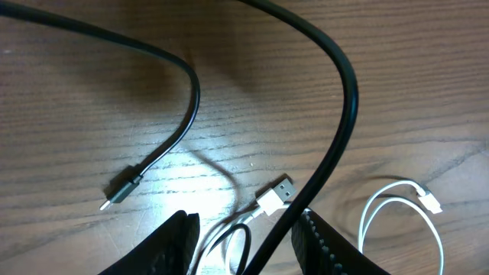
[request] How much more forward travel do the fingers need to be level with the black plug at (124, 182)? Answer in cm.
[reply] 4.6 centimetres
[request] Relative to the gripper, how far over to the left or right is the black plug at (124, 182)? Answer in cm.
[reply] 7.0 centimetres left
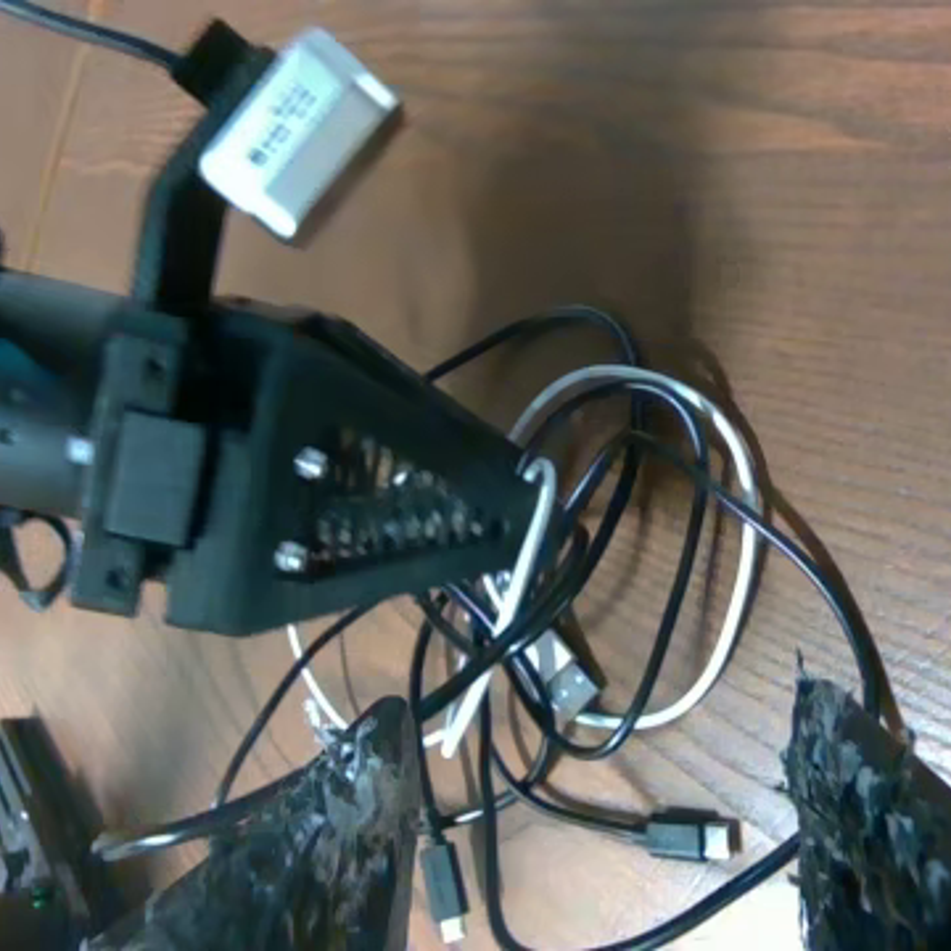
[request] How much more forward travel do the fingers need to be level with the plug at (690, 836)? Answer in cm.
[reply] 8.1 centimetres
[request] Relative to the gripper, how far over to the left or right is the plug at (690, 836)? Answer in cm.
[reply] 2.6 centimetres right
